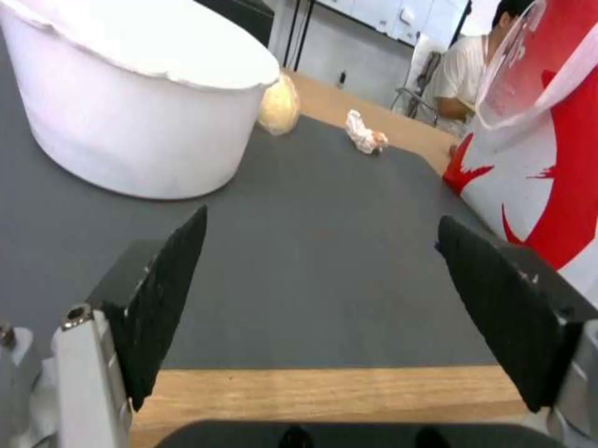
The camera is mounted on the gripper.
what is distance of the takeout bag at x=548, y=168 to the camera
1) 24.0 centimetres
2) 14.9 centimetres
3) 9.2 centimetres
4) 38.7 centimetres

4

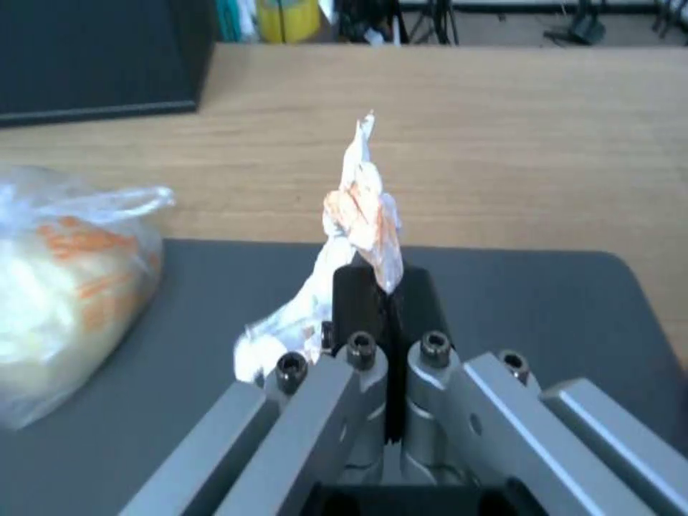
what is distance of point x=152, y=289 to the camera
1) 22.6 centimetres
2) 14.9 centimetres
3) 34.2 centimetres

1

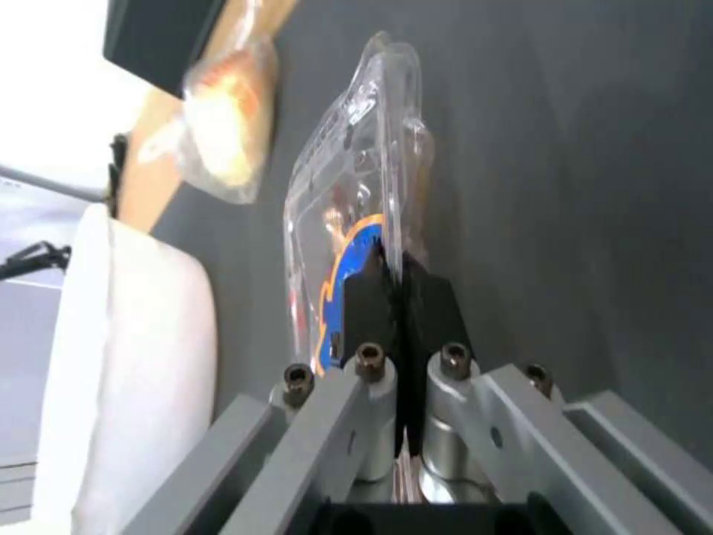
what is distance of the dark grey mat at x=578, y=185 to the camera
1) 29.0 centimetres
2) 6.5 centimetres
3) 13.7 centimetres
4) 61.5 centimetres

3

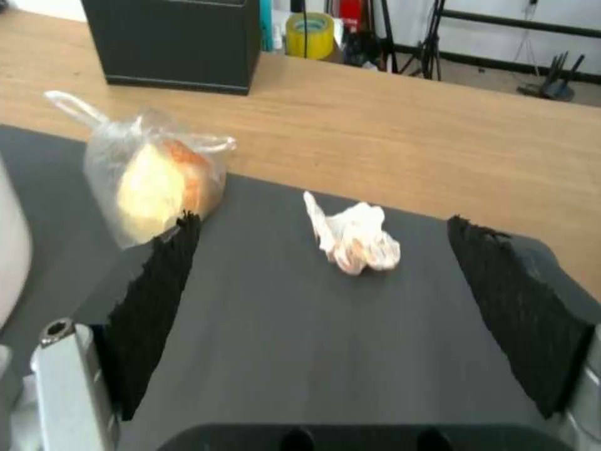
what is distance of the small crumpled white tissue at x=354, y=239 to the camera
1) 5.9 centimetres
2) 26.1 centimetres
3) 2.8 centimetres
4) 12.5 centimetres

2

